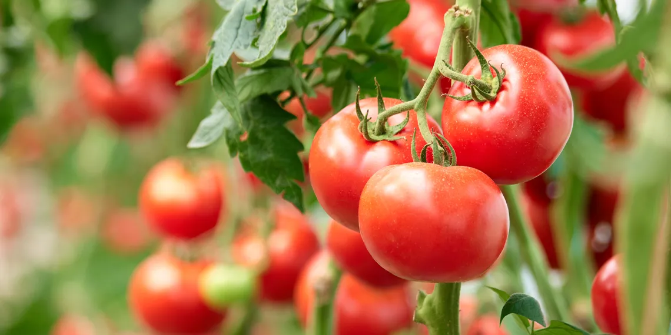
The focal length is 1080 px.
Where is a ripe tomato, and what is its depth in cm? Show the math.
Position in the image: (432, 221)
Endpoints: (359, 211), (507, 233)
Apparent size = sqrt((507 - 359)^2 + (233 - 211)^2) = 150 px
Physical size ≈ 7.3 cm
Depth = focal length * physical size / apparent size = 1080 * 7.3 / 150 = 52.6 cm
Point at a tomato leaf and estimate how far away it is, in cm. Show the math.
Position in the image: (523, 307)
Endpoints: (504, 303), (542, 314)
Apparent size = sqrt((542 - 504)^2 + (314 - 303)^2) = 40 px
Physical size ≈ 2.2 cm
Depth = focal length * physical size / apparent size = 1080 * 2.2 / 40 = 59.4 cm
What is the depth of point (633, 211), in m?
0.40
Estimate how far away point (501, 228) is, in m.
0.54
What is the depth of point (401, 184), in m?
0.53
